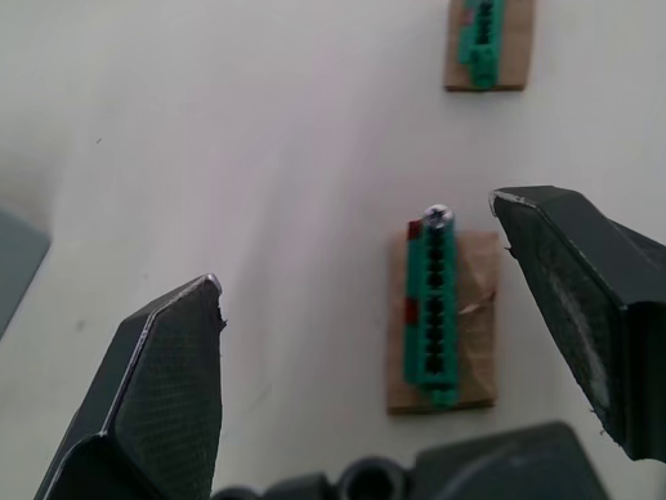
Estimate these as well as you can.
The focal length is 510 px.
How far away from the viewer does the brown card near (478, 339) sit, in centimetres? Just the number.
12
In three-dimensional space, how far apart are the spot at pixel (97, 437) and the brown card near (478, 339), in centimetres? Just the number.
9
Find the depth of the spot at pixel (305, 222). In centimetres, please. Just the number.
14
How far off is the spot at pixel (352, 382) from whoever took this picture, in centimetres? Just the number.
12
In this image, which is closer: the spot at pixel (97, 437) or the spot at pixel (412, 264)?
spot at pixel (97, 437)
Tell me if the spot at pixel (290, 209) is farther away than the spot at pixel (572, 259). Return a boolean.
True
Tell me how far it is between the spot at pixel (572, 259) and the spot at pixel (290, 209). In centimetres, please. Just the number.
9
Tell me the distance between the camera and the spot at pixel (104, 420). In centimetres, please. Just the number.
6
